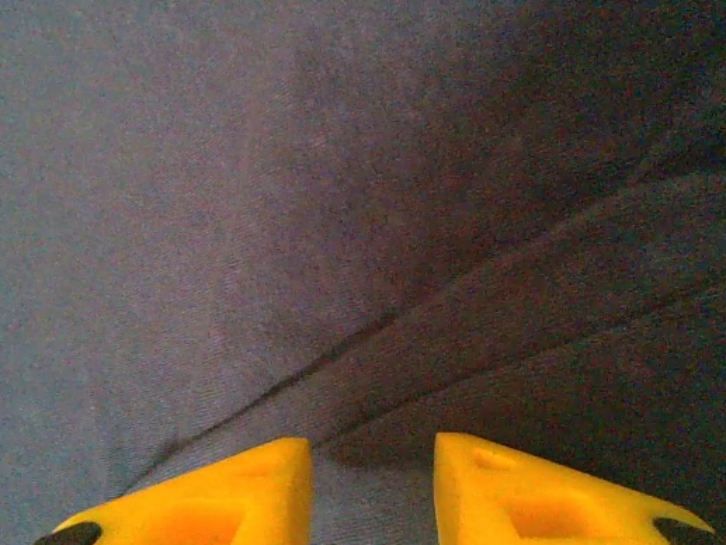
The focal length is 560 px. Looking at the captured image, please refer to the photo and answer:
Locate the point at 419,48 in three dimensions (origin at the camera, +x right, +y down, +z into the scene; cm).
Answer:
(1.0, -4.1, 10.1)

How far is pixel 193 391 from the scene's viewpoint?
0.138 metres

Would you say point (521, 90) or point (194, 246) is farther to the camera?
point (194, 246)

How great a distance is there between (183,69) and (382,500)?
108 mm

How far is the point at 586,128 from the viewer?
0.285 feet

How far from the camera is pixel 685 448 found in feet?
0.271

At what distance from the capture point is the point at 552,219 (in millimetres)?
90

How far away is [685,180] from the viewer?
0.080 meters

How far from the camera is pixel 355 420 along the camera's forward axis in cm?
11.3

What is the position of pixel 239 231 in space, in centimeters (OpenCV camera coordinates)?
(-2.8, -0.9, 12.6)

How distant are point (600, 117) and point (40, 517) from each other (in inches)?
7.83

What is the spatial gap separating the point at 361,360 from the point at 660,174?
0.062 metres

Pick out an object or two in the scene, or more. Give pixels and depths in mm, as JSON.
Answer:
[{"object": "navy t-shirt", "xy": [191, 156], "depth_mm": 133}]

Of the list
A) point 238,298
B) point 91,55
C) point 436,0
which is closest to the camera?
point 436,0

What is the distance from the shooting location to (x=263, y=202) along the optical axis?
0.400 feet

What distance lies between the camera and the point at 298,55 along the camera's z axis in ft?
0.376

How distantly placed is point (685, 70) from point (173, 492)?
9.2cm

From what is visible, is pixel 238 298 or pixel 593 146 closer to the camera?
pixel 593 146
